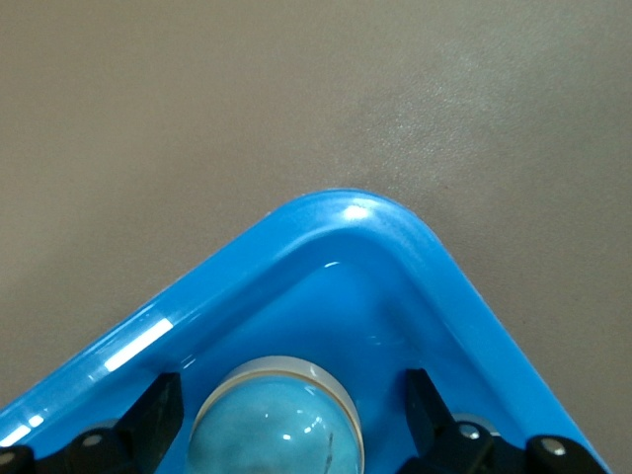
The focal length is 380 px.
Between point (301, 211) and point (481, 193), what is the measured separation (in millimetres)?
79

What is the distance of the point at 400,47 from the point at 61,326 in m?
0.182

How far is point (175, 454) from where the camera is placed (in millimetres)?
151

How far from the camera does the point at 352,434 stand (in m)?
0.125

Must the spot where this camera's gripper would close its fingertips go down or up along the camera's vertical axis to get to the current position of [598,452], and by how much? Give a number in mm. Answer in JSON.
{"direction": "down", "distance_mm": 24}

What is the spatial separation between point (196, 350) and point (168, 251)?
0.042 meters

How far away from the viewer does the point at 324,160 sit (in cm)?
15.6

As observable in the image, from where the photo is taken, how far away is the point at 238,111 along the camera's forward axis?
0.520ft

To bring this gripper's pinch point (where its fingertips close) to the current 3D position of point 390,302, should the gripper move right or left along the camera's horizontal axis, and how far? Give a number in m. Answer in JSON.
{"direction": "right", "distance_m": 0.039}

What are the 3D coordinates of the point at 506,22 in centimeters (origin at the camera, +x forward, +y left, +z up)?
(15.6, -7.7, 8.9)

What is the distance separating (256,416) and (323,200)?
71 millimetres

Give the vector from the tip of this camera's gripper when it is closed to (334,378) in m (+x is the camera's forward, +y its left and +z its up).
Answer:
(-0.015, -0.017, 0.005)

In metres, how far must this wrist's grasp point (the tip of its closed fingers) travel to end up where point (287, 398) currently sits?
0.042

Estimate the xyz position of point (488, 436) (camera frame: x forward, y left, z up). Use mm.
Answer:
(102, -46, -53)

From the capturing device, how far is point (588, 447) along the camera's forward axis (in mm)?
119

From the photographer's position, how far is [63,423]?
12.5 cm

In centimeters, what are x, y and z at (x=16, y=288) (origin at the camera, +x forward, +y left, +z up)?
(15.9, 12.7, -2.1)

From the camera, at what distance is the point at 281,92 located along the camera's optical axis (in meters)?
0.158

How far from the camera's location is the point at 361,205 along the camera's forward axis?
12.2 centimetres

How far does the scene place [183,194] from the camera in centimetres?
15.8

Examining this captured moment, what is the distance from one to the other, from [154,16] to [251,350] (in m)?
0.146

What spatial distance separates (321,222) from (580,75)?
0.414 ft
